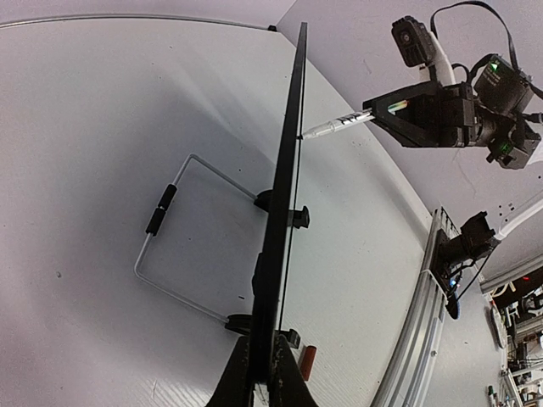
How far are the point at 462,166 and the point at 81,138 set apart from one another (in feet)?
2.75

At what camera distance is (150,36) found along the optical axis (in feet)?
1.36

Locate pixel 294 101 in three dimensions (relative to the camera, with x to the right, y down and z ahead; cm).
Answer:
(1.4, -4.4, 12.7)

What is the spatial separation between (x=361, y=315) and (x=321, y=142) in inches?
12.69

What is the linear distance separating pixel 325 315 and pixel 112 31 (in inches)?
20.49

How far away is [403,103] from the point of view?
24.9 centimetres

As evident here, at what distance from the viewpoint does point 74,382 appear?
0.497 ft

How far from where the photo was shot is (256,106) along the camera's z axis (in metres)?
0.47

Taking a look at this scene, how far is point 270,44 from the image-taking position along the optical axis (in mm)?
678

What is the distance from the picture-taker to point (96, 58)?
0.32 m

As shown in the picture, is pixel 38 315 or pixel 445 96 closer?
pixel 38 315

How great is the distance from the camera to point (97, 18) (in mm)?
387

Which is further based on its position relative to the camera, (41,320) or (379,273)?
(379,273)

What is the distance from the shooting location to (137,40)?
39.0 cm

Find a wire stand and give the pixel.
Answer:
(160, 209)

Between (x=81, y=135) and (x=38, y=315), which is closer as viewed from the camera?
(x=38, y=315)

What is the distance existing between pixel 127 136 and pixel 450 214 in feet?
2.71

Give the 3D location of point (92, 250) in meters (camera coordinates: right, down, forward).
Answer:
(-0.147, 0.045, 0.215)
